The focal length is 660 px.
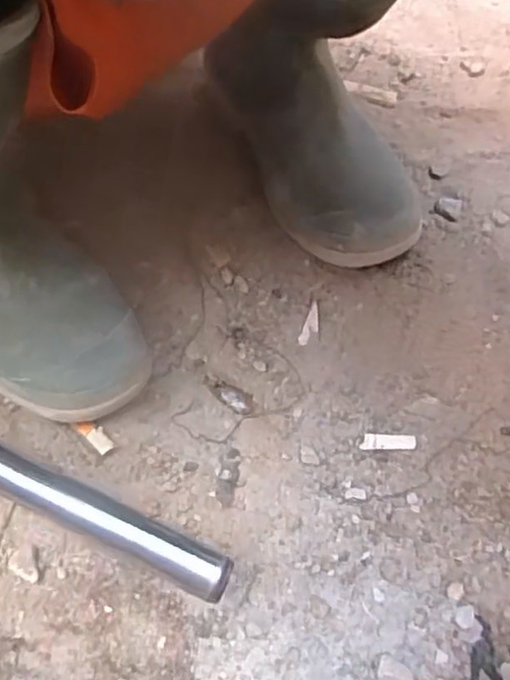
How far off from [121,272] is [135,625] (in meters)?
0.25

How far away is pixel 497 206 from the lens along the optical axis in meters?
0.55

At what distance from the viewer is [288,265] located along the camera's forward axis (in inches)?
20.13

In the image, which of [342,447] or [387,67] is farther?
[387,67]

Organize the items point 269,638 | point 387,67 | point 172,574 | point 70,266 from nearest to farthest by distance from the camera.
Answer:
point 172,574 < point 269,638 < point 70,266 < point 387,67

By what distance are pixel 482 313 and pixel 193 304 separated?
0.685ft

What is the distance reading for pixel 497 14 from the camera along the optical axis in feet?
2.25

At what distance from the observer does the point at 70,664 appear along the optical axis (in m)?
0.36

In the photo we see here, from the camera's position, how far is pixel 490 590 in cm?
41.0

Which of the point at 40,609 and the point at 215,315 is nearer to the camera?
the point at 40,609

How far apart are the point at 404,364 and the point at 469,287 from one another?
0.275ft

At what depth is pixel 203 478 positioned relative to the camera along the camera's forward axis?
42.3 centimetres

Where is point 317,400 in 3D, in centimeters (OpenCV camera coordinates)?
(4.0, 4.1, 46.2)

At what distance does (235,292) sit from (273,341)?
4.7 centimetres

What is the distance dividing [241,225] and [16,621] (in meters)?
0.32

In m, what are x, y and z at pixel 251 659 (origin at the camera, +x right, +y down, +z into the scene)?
(-0.004, 0.179, 0.376)

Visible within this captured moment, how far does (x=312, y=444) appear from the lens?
444 millimetres

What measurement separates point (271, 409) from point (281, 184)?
0.17m

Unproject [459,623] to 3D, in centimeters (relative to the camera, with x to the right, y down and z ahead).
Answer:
(11.4, 16.1, 39.7)

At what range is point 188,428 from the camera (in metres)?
0.44

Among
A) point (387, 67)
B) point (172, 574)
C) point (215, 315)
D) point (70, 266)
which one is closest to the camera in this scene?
point (172, 574)

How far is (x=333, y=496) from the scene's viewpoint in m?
0.43

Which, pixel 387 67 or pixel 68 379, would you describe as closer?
pixel 68 379
